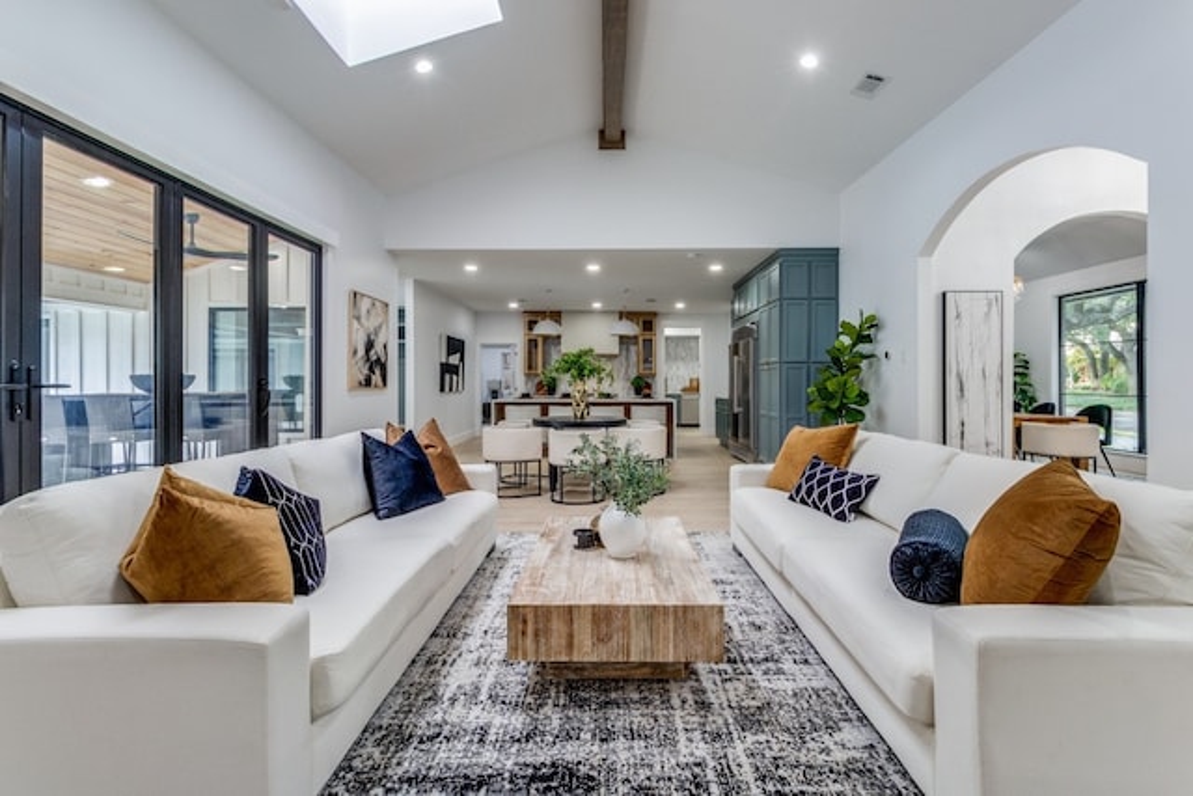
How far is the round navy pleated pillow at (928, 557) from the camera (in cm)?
185.1
